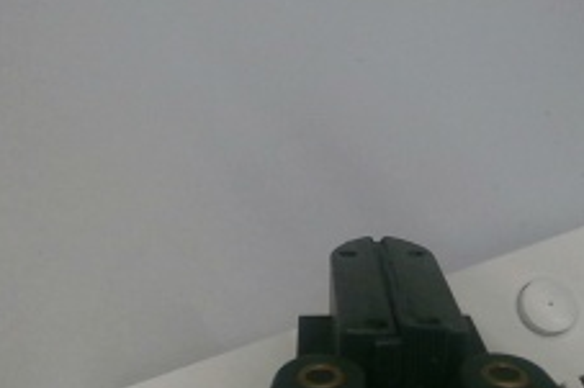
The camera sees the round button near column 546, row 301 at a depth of 14.2 cm.
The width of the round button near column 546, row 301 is 1.4 cm.
